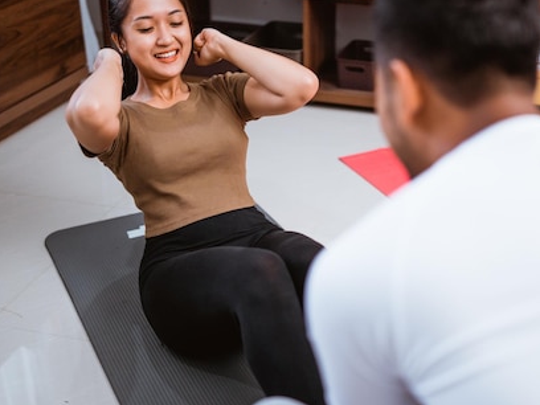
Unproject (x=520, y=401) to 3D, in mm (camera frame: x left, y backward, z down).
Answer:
(-214, -613, 170)

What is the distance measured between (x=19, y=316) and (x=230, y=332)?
69 centimetres

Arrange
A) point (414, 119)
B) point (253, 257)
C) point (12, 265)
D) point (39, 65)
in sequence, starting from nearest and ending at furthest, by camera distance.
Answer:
point (414, 119) < point (253, 257) < point (12, 265) < point (39, 65)

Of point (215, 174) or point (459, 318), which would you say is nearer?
point (459, 318)

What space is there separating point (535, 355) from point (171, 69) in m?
1.15

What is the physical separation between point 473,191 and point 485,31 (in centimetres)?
15

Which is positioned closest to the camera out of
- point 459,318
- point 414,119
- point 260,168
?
point 459,318

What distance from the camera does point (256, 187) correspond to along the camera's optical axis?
250 centimetres

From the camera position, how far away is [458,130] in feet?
2.41

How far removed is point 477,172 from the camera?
2.15 ft

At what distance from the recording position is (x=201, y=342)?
1560 mm

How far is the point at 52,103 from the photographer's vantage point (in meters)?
3.28

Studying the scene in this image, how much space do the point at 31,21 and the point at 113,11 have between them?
1589 millimetres

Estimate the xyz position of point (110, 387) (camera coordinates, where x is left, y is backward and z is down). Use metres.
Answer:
(0.34, -1.62, 0.40)

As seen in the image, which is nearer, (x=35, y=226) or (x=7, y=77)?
(x=35, y=226)

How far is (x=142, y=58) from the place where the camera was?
159cm

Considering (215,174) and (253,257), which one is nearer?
(253,257)

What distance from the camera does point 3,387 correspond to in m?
1.65

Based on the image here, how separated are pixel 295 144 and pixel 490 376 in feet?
7.42

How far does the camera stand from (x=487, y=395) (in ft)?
2.04

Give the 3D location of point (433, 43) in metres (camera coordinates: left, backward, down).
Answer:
(-0.15, -0.69, -0.15)

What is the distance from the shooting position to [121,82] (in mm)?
1559

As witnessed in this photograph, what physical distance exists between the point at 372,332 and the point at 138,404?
998 mm
